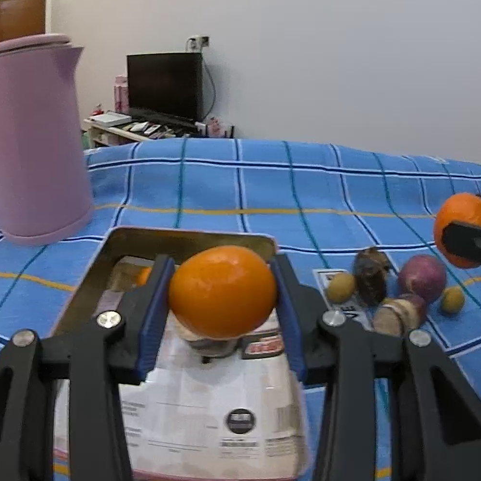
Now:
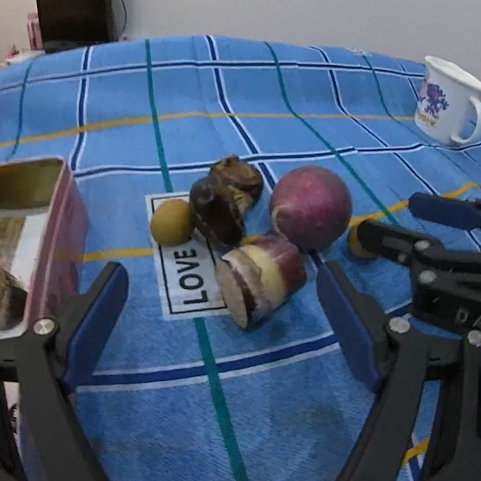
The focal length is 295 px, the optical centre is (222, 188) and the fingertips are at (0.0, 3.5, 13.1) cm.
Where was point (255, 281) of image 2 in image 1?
[406, 317]
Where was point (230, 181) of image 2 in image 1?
[376, 262]
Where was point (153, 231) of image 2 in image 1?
[328, 293]
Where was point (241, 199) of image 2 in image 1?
[385, 274]
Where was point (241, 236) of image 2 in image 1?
[384, 298]
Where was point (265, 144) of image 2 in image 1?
[383, 237]
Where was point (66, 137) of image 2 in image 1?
[229, 216]
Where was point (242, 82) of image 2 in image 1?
[359, 187]
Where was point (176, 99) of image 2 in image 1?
[312, 197]
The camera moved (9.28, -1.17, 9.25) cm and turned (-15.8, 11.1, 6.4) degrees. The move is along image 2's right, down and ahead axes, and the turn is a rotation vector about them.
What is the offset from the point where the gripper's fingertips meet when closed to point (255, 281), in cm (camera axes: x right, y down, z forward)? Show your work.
Same point in image 1: (406, 317)
Lens distortion: too large to triangulate
Depth ≈ 12.5 cm
Right of the camera ≈ 1.4 cm
Down from the camera ≈ 4.1 cm
From the fingertips = (right, down, depth) - fingertips = (1.4, 4.1, 12.5) - (0.0, 3.5, 13.1) = (1.4, 0.6, -0.6) cm
Between the fingers? yes
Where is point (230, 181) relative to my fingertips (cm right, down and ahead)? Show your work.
Same point in image 1: (376, 262)
Lens distortion: too large to triangulate
Depth ≈ 19.1 cm
Right of the camera = (x - centre x) × depth / focal length = (230 - 222) × 19.1 / 295 = 0.5 cm
Down from the camera = (y - centre y) × depth / focal length = (181 - 188) × 19.1 / 295 = -0.5 cm
From the fingertips = (right, down, depth) - fingertips = (0.5, -0.5, 19.1) - (0.0, 3.5, 13.1) = (0.5, -4.0, 6.0) cm
Between the fingers? no
